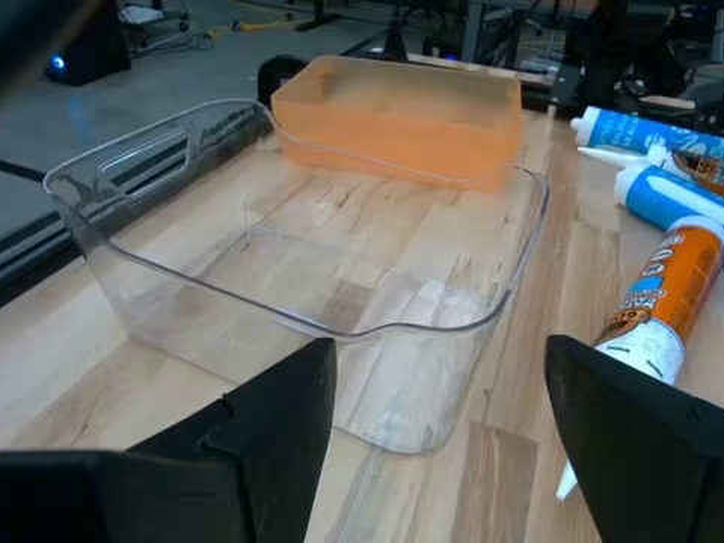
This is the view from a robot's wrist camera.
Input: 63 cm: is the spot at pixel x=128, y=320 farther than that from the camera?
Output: No
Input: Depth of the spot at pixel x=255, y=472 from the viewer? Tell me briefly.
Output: Estimated at 6.5 cm.
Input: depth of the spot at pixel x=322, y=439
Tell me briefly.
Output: Approximately 9.4 cm.
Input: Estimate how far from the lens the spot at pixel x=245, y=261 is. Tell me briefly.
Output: Approximately 40.4 cm.
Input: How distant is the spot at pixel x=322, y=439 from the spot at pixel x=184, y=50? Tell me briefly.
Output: Best guess: 470.5 cm.
